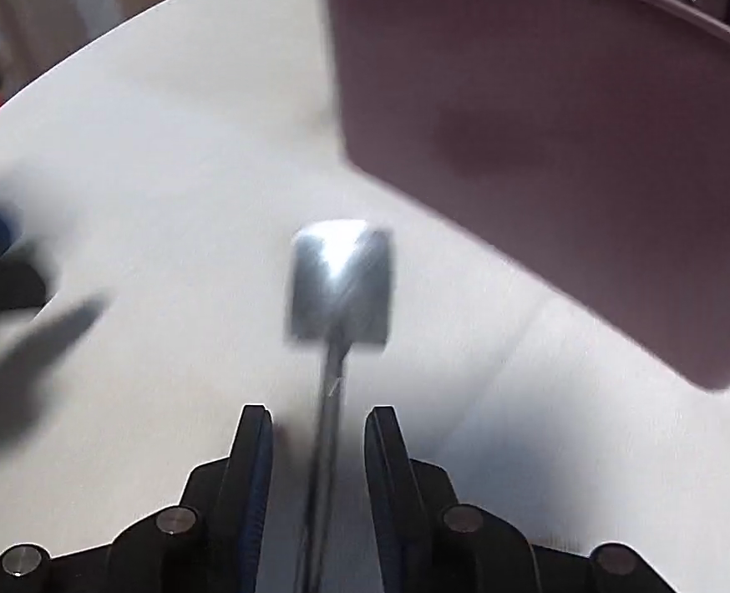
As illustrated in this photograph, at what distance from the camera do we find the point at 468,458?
0.430 ft

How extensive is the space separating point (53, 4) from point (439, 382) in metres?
0.599

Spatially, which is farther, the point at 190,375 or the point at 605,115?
the point at 190,375

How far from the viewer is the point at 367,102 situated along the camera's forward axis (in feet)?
0.549

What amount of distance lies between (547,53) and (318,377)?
0.107 meters

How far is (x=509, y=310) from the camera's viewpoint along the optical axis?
0.157m

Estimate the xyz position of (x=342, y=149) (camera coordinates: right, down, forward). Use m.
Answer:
(-0.008, -0.058, 0.197)

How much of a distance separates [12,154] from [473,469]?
0.254 metres

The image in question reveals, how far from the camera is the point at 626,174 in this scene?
4.68 inches

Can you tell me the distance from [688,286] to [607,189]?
0.037 m

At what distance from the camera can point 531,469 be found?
0.422ft

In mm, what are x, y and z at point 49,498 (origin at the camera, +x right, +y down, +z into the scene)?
(-91, 60, 122)

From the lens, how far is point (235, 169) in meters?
0.196

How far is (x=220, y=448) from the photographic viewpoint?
13.3 cm

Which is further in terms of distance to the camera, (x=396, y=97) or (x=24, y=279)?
(x=396, y=97)

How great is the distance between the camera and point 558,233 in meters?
0.149

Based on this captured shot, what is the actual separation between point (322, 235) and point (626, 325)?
105 millimetres

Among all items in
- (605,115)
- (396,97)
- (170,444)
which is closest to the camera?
(605,115)

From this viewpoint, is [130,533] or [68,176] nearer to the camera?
[130,533]

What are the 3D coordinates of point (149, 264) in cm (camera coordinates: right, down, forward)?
(-7.5, -1.1, 17.0)

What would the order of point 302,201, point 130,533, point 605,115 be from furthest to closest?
1. point 302,201
2. point 605,115
3. point 130,533

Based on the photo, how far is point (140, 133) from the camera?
0.213 meters

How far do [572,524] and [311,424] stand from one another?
0.252 ft
